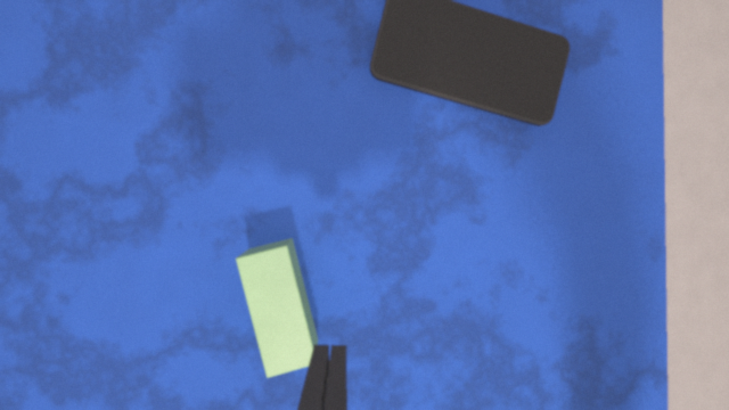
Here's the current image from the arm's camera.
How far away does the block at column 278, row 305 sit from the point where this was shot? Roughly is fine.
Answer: 25 cm.
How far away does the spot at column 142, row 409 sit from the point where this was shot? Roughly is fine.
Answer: 28 cm.
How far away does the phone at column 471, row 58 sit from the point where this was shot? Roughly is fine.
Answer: 29 cm.
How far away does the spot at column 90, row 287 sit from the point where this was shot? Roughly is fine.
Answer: 28 cm.
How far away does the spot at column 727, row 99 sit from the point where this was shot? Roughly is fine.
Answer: 128 cm.
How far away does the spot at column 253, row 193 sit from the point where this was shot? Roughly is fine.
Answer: 29 cm.
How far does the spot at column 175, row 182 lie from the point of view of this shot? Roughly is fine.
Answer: 28 cm.
